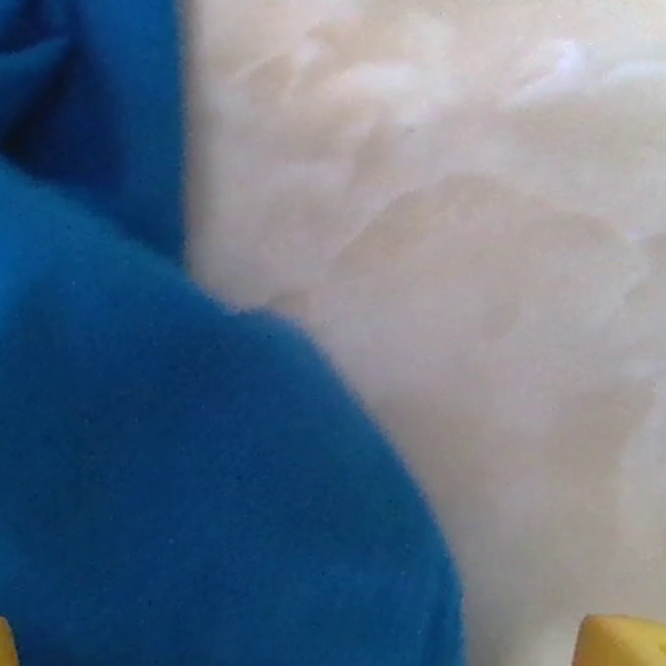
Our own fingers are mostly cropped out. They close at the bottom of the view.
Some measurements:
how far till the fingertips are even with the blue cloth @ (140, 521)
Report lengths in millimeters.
18 mm.
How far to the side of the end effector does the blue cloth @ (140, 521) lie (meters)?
Left 0.021 m.
